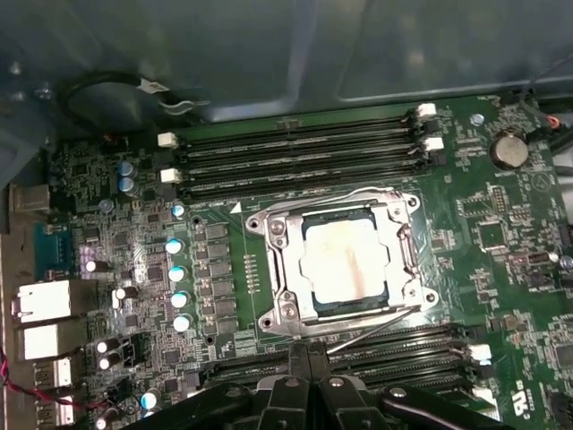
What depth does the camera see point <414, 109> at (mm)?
205 millimeters

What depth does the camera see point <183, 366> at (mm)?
190 millimeters

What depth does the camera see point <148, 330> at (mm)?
192 millimeters

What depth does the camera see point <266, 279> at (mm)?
199 millimeters

